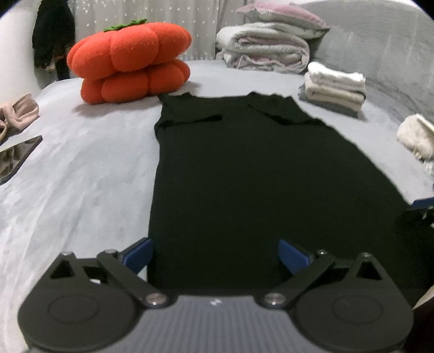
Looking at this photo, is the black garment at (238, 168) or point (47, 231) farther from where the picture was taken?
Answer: The black garment at (238, 168)
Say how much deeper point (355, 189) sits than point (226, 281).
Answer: 9.0 cm
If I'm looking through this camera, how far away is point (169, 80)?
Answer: 51.4 cm
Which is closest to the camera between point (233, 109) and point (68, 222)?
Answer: Point (68, 222)
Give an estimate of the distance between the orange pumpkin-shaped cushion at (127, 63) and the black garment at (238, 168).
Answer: 39.0 cm
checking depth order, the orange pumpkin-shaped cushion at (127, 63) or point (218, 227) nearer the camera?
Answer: Point (218, 227)
